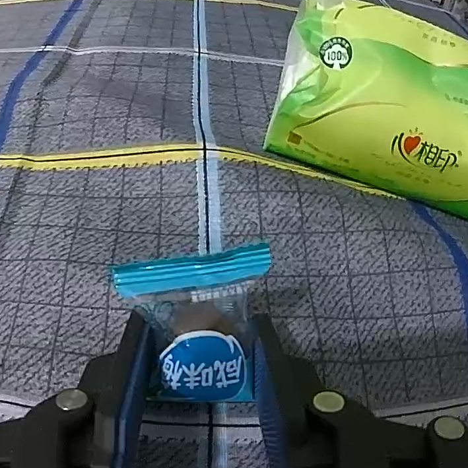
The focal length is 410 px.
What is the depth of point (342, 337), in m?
0.13
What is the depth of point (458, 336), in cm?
12.9
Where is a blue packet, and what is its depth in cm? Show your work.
Pixel: (193, 300)
Opposite edges: (190, 256), (212, 401)
Size in pixels = √((212 − 190)² + (401 − 256)²) = 147 px
Physical size ≈ 3.9 cm
Depth = focal length × physical size ÷ size in pixels = 410 × 3.9 ÷ 147 = 10.9 cm
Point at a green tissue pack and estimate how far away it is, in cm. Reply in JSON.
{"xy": [387, 100], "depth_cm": 14.7}
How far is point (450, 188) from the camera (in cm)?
15.4
